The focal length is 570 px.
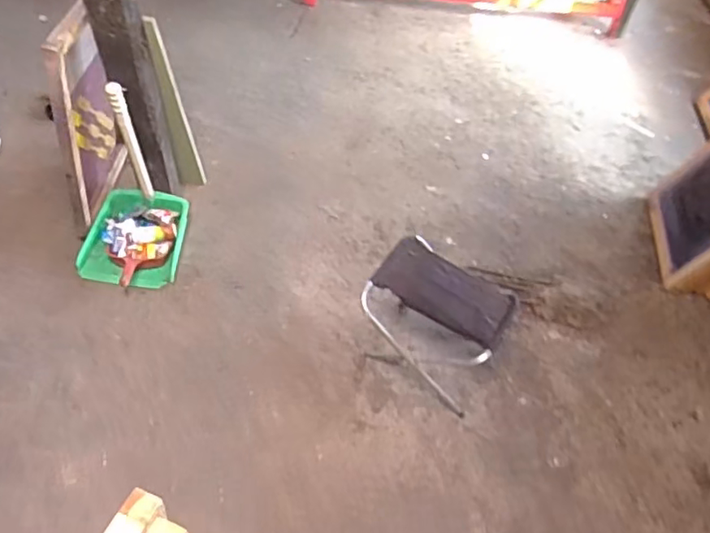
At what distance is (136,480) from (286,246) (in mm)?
823

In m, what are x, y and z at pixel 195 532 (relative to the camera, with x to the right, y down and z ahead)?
(-0.358, 0.597, 1.269)

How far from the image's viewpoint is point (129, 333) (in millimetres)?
1577

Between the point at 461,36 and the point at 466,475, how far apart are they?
1981 millimetres

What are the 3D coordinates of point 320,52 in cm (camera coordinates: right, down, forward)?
(-15.4, -95.5, 252.4)

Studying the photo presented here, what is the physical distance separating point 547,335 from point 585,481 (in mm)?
426

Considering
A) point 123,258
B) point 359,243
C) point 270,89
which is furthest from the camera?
point 270,89

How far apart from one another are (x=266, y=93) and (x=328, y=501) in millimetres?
1604

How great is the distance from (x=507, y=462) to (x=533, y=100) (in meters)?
1.465

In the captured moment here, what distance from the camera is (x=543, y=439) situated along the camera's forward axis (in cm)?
150.2

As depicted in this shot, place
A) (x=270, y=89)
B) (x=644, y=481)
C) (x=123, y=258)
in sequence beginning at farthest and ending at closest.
1. (x=270, y=89)
2. (x=123, y=258)
3. (x=644, y=481)

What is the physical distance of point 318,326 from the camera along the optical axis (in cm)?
167.0

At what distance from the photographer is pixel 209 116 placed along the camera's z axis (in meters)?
2.127

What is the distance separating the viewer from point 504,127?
7.286ft

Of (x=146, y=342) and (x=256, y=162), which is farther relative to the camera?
(x=256, y=162)

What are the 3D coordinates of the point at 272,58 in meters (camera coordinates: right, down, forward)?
(-0.356, -0.900, 2.443)

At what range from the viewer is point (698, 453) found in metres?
1.511

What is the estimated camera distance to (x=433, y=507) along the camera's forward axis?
135.2 centimetres

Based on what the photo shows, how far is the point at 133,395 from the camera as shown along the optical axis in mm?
1475

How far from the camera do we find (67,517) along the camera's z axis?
1293mm

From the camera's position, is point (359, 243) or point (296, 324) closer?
point (296, 324)

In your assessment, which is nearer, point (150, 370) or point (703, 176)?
point (150, 370)

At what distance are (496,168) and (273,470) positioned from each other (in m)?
1.341
